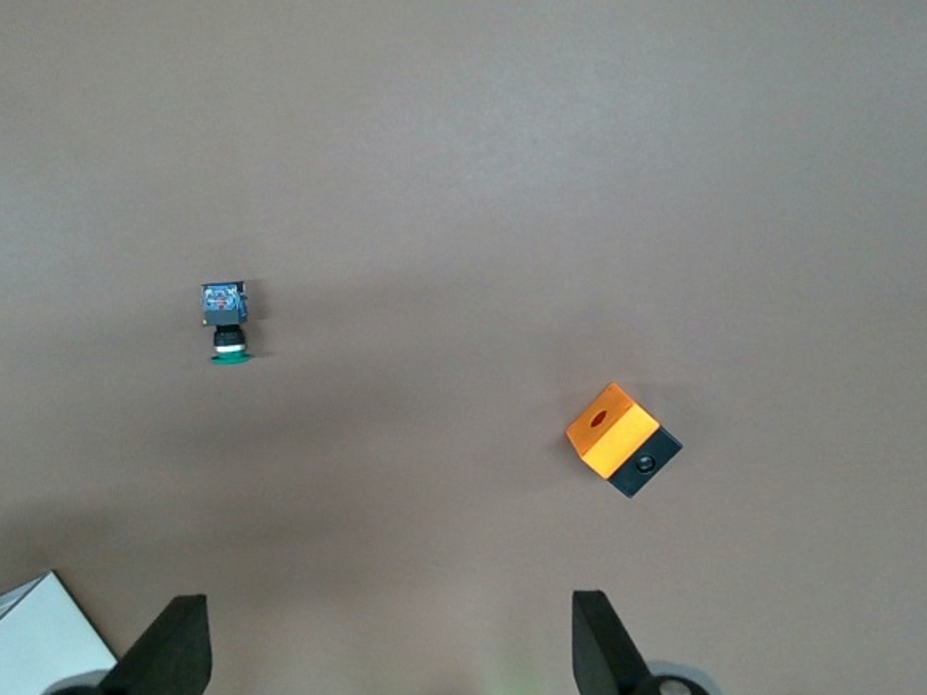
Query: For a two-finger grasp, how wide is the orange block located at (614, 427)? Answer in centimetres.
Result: 7.0 centimetres.
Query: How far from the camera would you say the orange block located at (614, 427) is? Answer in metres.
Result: 0.564 metres.
